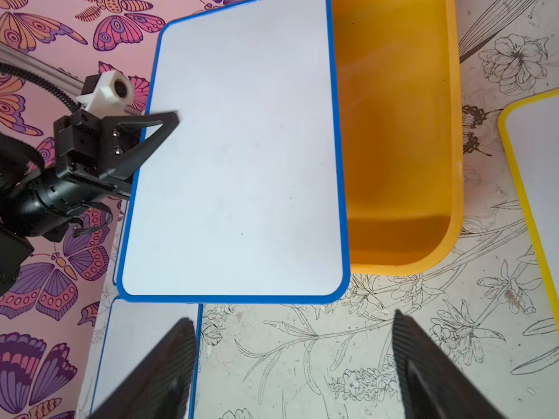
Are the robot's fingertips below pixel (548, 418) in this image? no
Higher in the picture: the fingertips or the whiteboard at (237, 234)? the whiteboard at (237, 234)
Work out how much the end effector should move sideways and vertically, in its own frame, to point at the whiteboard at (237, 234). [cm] 4.9 centimeters left; 6.2 centimeters down
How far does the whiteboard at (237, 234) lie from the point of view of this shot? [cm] 24.1 centimeters
